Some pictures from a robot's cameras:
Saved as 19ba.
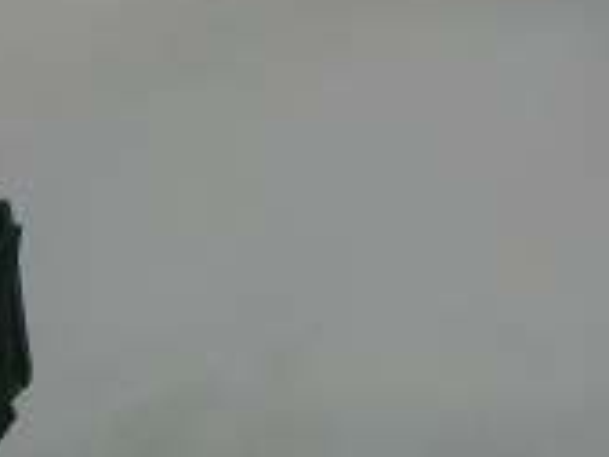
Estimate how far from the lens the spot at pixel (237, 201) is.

235 mm

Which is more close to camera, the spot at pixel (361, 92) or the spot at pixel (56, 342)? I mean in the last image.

the spot at pixel (56, 342)

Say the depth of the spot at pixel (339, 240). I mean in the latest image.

222 mm

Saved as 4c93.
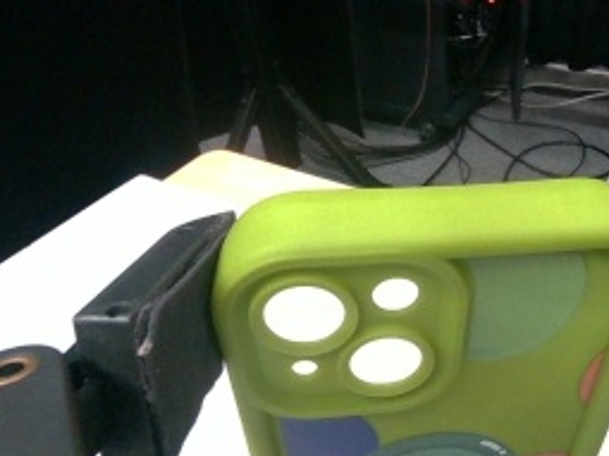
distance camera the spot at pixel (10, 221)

1123 mm

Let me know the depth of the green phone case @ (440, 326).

80 mm

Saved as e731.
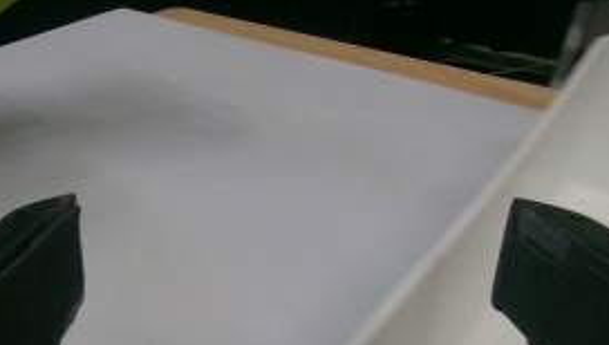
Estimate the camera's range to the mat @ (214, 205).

299 mm

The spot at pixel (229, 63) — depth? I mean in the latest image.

492 mm

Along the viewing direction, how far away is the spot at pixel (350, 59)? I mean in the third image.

549 mm

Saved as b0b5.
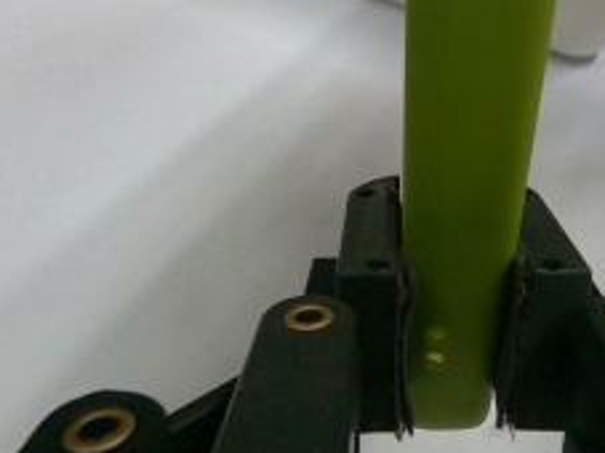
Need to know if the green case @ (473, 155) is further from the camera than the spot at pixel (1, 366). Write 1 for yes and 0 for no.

0

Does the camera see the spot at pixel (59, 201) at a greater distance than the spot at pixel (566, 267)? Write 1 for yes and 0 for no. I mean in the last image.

1

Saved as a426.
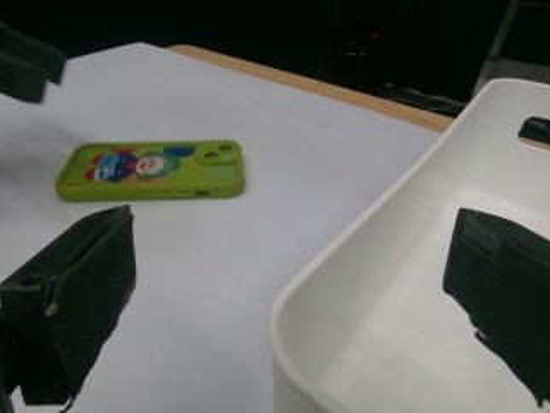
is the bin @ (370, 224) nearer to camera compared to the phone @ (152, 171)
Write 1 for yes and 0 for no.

1

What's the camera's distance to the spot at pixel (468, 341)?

206 mm

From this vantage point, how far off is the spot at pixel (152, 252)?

249 mm

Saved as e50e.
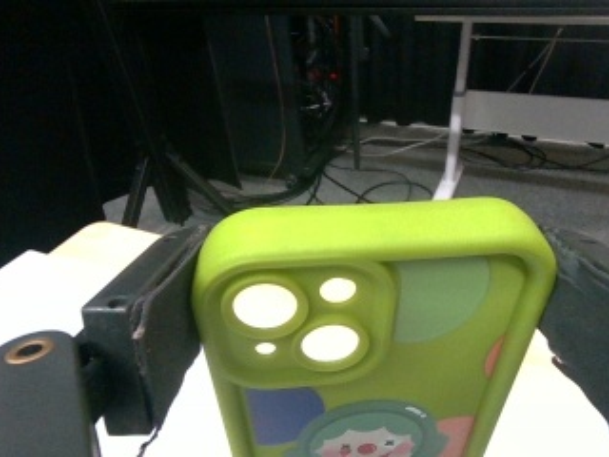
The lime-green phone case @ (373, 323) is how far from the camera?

82 mm

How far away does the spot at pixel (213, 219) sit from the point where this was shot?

1639 mm

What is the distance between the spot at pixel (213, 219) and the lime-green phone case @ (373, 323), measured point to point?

1600 mm

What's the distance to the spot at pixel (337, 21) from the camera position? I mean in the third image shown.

1636 mm

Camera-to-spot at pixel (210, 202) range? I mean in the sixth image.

1651 mm

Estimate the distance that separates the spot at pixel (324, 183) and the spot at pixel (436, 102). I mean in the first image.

56 mm

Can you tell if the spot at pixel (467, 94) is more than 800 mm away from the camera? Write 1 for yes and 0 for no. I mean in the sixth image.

1

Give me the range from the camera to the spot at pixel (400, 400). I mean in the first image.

185 mm

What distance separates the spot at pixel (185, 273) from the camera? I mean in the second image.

79 mm

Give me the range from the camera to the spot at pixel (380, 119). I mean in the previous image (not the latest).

431 mm

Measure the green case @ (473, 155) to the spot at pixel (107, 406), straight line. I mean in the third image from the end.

52 mm

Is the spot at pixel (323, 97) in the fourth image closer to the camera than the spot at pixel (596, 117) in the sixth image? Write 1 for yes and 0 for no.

1

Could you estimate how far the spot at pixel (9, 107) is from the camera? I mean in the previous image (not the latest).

416 mm

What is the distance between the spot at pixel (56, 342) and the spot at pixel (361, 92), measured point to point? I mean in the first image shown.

133 mm

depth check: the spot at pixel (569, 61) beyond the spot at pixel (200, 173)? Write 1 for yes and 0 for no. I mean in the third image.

1

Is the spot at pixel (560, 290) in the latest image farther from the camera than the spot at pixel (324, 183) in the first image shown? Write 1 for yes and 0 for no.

0

